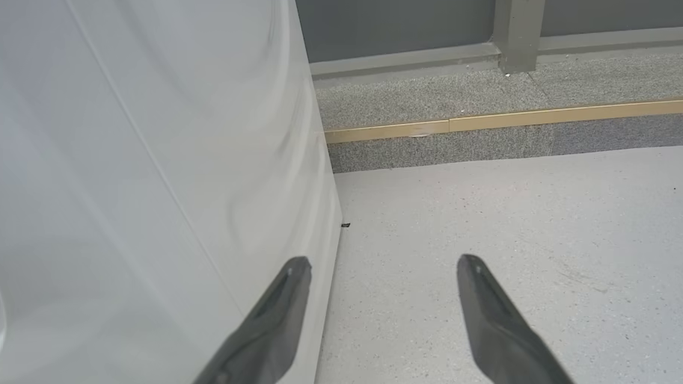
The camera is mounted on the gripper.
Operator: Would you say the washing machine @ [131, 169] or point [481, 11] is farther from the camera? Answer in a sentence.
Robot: In terms of distance to the camera, between the washing machine @ [131, 169] and point [481, 11] the larger belongs to point [481, 11].
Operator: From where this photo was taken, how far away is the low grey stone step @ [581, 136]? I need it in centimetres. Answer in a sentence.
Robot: The camera is separated from the low grey stone step @ [581, 136] by 77.3 centimeters.
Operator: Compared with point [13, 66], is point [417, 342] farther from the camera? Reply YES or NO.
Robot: YES
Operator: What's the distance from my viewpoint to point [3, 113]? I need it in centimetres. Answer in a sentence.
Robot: In camera coordinates, point [3, 113] has a depth of 15.3 centimeters.
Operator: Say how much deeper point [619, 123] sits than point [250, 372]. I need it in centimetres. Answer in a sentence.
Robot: The depth of point [619, 123] exceeds that of point [250, 372] by 67.2 centimeters.
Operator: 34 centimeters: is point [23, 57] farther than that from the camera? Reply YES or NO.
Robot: NO
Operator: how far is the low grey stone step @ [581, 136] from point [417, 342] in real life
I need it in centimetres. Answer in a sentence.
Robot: Point [417, 342] and the low grey stone step @ [581, 136] sit about 61.0 centimeters from each other.
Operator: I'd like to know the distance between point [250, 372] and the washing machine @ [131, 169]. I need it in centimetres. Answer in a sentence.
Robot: Between point [250, 372] and the washing machine @ [131, 169], the distance is 16.8 centimeters.
